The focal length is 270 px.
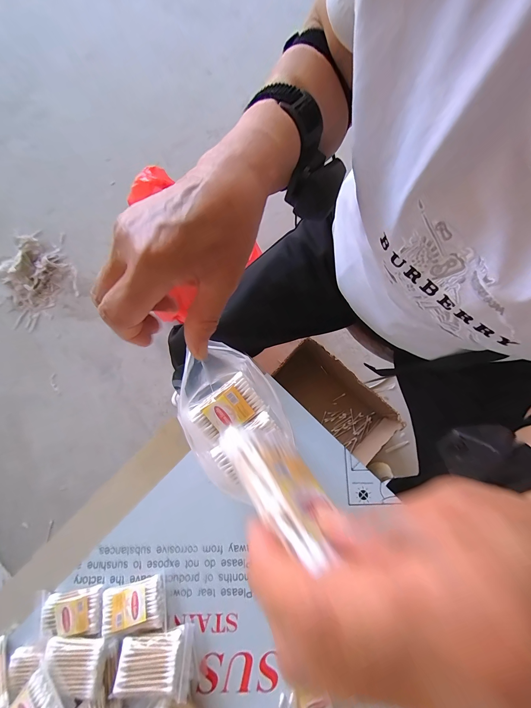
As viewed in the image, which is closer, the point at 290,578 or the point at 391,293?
the point at 290,578

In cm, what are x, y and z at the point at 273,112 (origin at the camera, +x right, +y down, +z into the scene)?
(0.6, -17.0, 19.0)

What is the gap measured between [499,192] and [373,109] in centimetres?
9.7

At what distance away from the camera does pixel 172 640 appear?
34.9 cm

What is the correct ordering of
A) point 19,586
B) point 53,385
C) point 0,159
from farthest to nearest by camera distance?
point 0,159
point 53,385
point 19,586

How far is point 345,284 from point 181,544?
1.457 feet

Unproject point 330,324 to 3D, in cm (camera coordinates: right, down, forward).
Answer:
(10.9, -5.0, 45.4)

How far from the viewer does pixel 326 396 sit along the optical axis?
88.0 cm

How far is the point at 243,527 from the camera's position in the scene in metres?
0.402

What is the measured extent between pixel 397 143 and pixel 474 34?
5.2 cm

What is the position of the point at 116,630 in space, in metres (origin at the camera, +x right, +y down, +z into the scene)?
(-0.193, 0.358, 0.349)

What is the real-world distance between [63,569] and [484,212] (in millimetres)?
625

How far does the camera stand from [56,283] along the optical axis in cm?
97.8

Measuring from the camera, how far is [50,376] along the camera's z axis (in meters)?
0.908

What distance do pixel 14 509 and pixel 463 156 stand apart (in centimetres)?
125.2

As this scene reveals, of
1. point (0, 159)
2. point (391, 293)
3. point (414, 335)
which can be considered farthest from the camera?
point (0, 159)

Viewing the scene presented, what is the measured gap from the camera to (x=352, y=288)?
0.363 meters

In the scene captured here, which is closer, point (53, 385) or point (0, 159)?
point (53, 385)

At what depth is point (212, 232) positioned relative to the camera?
15.1 centimetres

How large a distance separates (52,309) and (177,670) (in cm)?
104.3

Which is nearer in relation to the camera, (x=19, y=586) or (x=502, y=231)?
(x=502, y=231)

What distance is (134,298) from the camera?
0.147m

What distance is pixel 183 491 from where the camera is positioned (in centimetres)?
41.1
